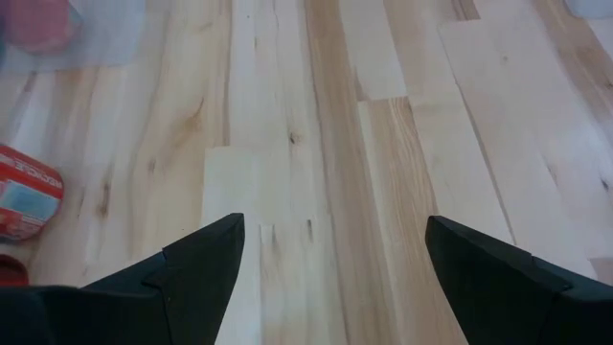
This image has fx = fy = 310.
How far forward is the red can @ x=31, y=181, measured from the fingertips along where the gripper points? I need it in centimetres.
10.6 cm along the approach axis.

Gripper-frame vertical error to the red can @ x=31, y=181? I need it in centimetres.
Shift 2.3 cm down.

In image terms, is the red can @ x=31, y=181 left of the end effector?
yep

